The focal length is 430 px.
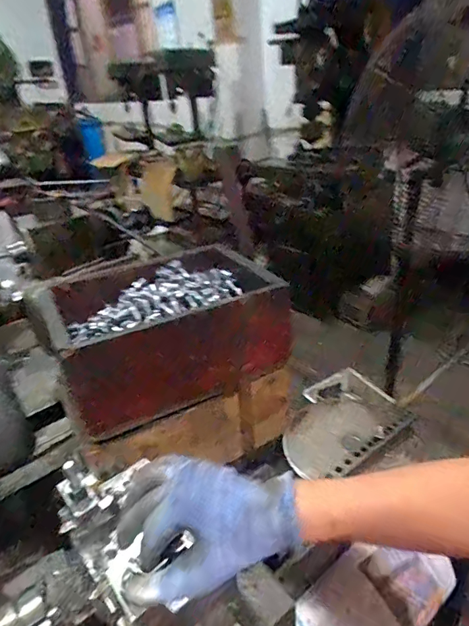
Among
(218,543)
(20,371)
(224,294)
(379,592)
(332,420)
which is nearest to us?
(218,543)

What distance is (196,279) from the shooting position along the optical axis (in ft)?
2.59

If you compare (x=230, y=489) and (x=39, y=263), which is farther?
(x=39, y=263)

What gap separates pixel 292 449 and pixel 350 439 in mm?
87

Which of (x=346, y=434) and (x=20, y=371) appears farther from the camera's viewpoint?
(x=20, y=371)

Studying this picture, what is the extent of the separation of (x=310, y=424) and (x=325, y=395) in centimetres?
24.0

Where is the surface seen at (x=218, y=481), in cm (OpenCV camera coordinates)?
(-1.2, 12.7, 32.9)

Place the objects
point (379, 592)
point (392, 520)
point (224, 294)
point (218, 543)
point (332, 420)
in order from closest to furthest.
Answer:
1. point (218, 543)
2. point (392, 520)
3. point (379, 592)
4. point (332, 420)
5. point (224, 294)

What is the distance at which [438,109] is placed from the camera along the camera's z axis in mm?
315

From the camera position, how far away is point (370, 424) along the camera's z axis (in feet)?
2.08

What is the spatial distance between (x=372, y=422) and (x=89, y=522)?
0.40 m

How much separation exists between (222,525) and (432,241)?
481 millimetres

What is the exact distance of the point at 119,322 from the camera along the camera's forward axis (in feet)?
2.32

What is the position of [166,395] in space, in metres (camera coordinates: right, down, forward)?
(-0.105, 0.126, 0.666)

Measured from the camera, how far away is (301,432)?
0.64m

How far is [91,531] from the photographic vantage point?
0.46 metres

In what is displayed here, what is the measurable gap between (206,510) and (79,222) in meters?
1.16

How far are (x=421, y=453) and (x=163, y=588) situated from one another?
405 millimetres

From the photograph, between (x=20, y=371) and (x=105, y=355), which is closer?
(x=105, y=355)

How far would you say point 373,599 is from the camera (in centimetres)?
54.1

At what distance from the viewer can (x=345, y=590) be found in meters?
0.54

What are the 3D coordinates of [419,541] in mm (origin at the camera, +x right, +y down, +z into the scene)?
(146, 180, 342)

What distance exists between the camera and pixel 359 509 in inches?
13.56
